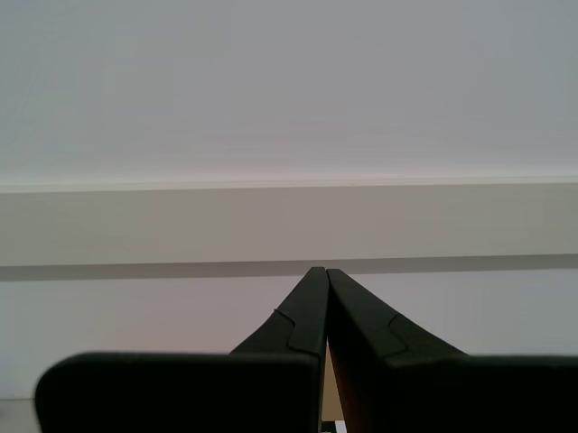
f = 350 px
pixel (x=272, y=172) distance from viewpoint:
48 centimeters
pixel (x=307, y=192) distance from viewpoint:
47 centimeters
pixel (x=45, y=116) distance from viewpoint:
46 centimeters
